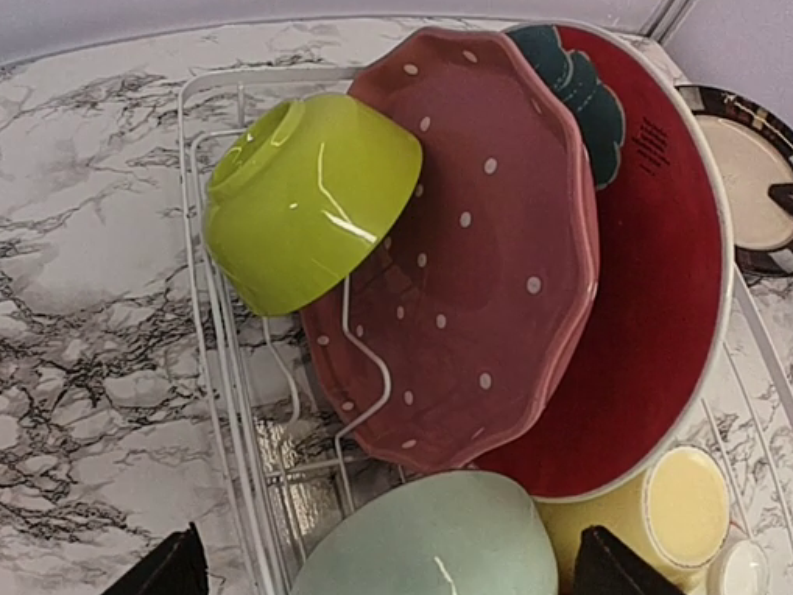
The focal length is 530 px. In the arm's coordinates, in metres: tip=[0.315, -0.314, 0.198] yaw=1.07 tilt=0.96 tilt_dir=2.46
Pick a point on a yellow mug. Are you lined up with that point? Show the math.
Yellow mug: at (670, 513)
Where the gripper would land if lowered vertically: (328, 560)
Error right in the picture ≈ 0.133 m
Error up in the picture ≈ 0.008 m
Picture right, in the arm's axes = (cos(yaw), sin(yaw)) = (cos(1.07), sin(1.07)) = (0.480, 0.877)
Picture up, in the arm's axes = (-sin(yaw), cos(yaw)) = (-0.877, 0.480)
Move = error right × picture right + error up × picture up = 0.133 × (0.480, 0.877) + 0.008 × (-0.877, 0.480) = (0.057, 0.120) m
Target = tip + move = (0.315, -0.314) + (0.057, 0.120) = (0.372, -0.194) m
Distance to move = √(0.057² + 0.120²) = 0.133 m
Lined up (within 0.02 m)? 0.133 ≥ 0.02, so no
